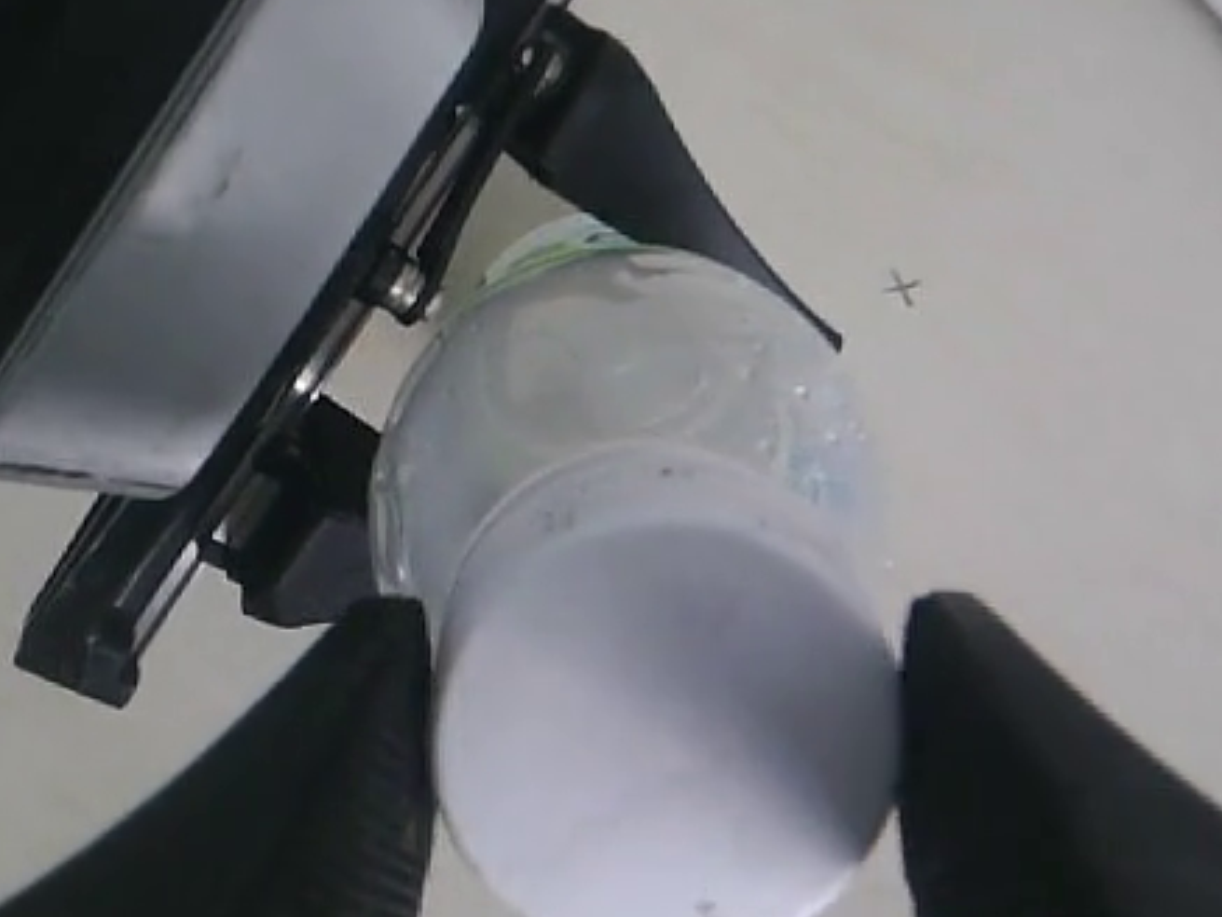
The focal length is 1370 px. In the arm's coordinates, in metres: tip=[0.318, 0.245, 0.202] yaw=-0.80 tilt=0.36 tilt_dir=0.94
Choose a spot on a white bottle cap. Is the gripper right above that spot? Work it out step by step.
White bottle cap: pixel (669, 663)
Going straight down, the gripper lands at: (674, 702)
Gap right in the image ≈ -0.001 m
Gap up in the image ≈ 0.004 m
Image right, in the arm's axes = (cos(yaw), sin(yaw)) = (cos(-0.80), sin(-0.80)) = (0.697, -0.717)
Image up, in the arm's axes = (-sin(yaw), cos(yaw)) = (0.717, 0.697)
Move = gap right × image right + gap up × image up = -0.001 × (0.697, -0.717) + 0.004 × (0.717, 0.697) = (0.002, 0.004) m
Goal = tip + move = (0.318, 0.245) + (0.002, 0.004) = (0.320, 0.249) m
Distance to move = √(0.002² + 0.004²) = 0.004 m
Lined up (within 0.02 m)? 0.004 < 0.02, so yes
